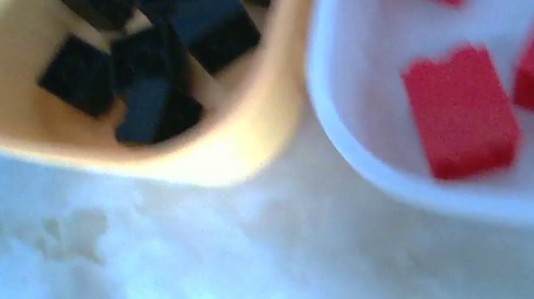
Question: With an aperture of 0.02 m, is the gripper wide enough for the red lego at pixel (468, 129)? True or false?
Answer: false

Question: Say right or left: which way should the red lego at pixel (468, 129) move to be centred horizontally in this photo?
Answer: left

